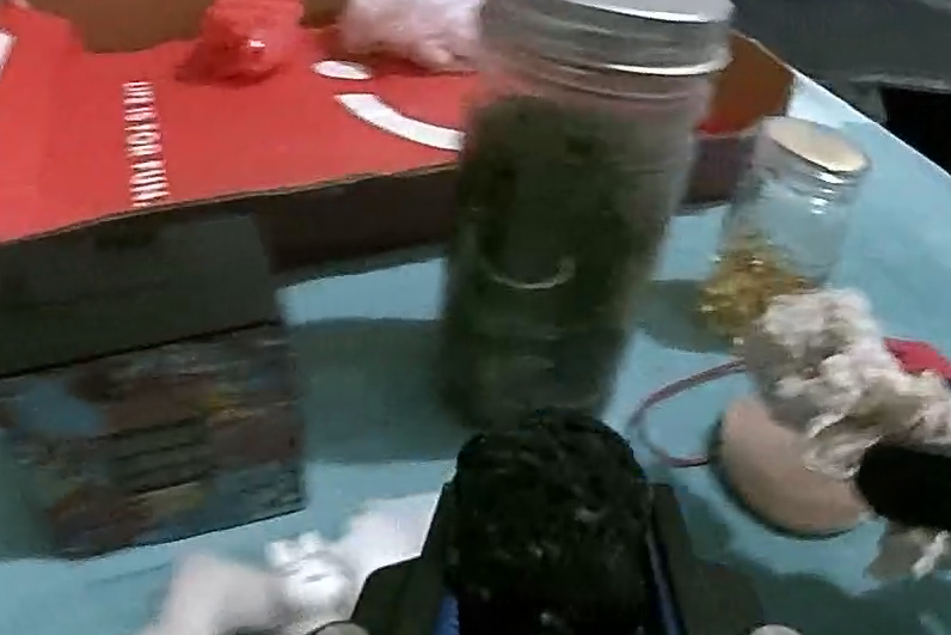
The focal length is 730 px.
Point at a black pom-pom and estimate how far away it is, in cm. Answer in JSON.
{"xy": [551, 502], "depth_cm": 10.2}
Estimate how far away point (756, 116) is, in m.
0.33
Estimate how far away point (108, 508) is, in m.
0.14
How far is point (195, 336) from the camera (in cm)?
12.7
